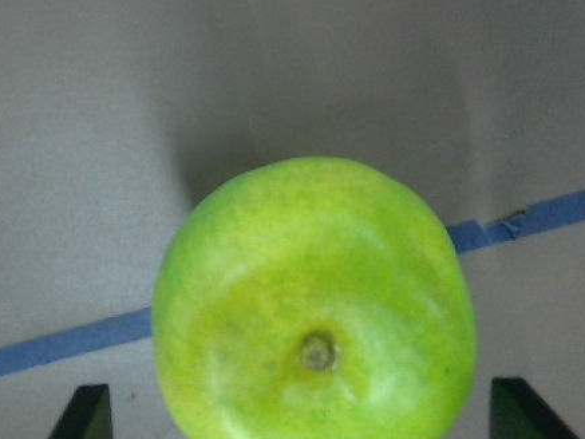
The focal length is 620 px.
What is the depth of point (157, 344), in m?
0.150
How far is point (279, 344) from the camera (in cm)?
13.6
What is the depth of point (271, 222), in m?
0.139
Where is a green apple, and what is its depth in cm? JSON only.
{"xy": [315, 335], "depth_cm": 13.7}
